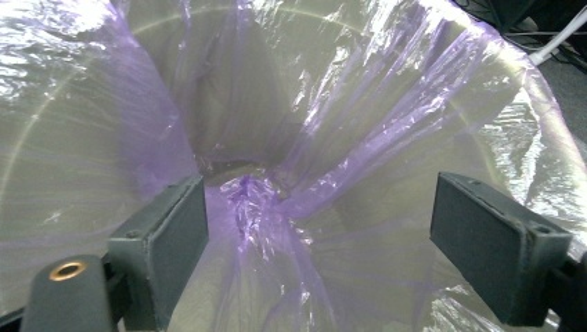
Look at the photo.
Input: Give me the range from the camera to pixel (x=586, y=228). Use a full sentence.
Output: In this image, the depth of pixel (x=586, y=228) is roughly 0.097 m.
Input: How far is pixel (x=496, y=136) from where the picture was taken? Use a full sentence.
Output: The range from the camera to pixel (x=496, y=136) is 0.132 m.
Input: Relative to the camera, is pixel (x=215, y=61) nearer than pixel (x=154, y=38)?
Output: no
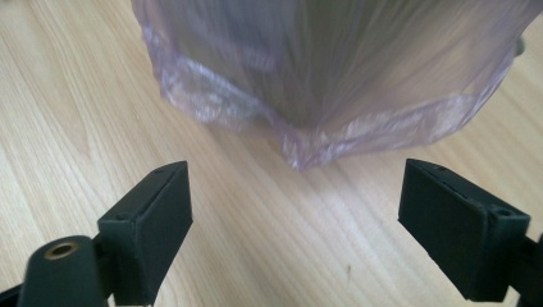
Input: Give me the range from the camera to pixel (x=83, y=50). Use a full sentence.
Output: In this image, the depth of pixel (x=83, y=50) is roughly 0.201 m.
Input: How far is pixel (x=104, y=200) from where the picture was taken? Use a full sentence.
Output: The range from the camera to pixel (x=104, y=200) is 0.170 m.
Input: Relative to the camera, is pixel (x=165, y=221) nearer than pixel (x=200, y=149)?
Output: yes
